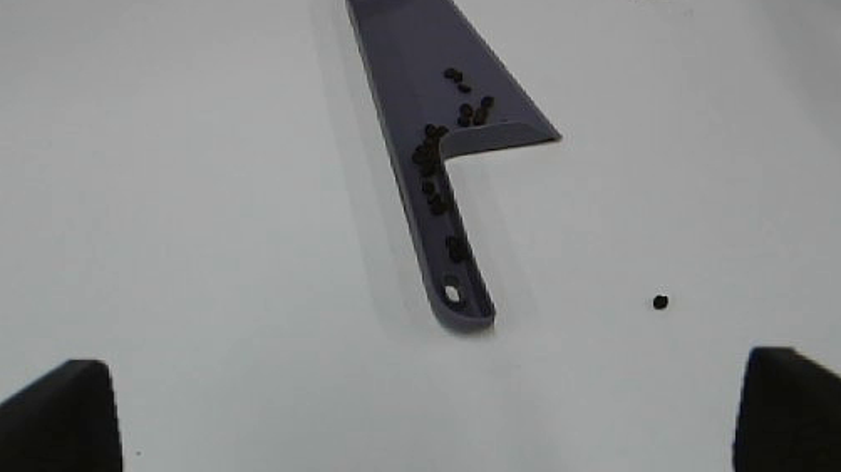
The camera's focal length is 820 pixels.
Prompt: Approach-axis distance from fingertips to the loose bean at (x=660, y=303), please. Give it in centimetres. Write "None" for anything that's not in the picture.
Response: 28.7 cm

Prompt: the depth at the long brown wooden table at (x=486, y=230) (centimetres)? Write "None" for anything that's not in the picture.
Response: None

